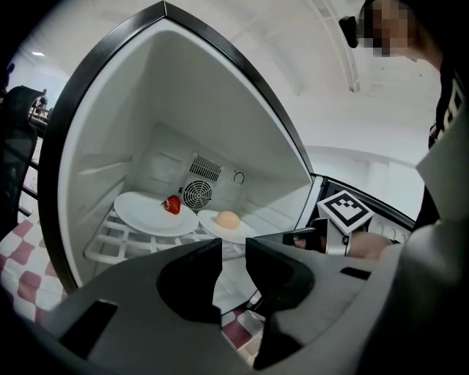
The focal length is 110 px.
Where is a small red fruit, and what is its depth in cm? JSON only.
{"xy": [173, 202], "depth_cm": 19.6}
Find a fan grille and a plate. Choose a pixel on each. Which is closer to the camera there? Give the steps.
Fan grille: pixel (198, 193), depth: about 28.2 cm
Plate: pixel (142, 211), depth: about 14.8 cm
Comparison: 14.8 < 28.2
Answer: plate
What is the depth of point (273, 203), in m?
0.310
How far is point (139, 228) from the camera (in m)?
0.102
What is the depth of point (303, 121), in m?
1.645
